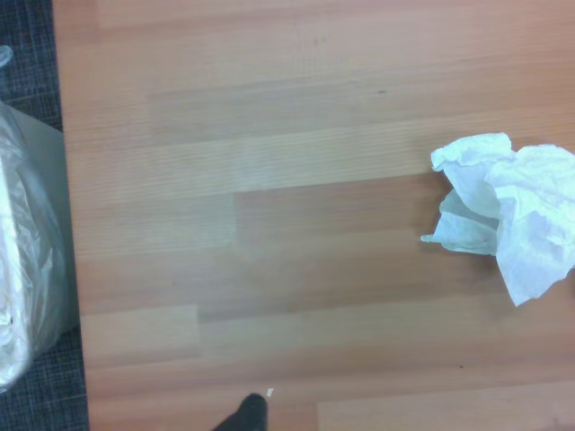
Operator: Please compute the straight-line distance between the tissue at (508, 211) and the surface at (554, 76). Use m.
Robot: approximately 0.133 m
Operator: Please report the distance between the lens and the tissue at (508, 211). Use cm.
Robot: approximately 37.6 cm
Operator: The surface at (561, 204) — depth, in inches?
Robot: approximately 15.2 in
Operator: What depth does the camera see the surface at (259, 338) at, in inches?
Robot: approximately 16.6 in
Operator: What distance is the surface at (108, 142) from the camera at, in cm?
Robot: approximately 42.7 cm
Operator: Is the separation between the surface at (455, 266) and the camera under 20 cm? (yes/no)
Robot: no
